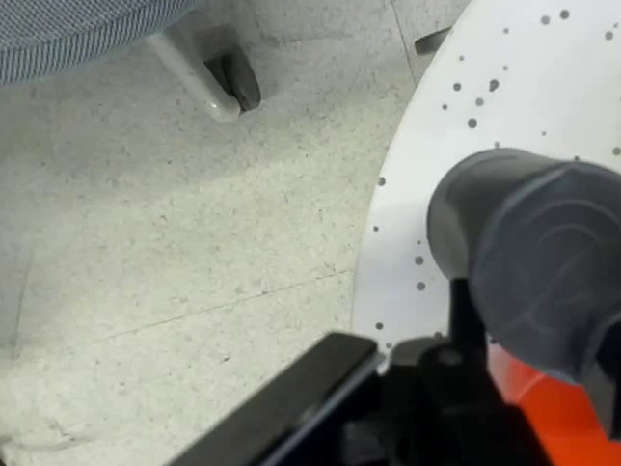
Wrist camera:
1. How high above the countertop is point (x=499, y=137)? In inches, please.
0.0 in
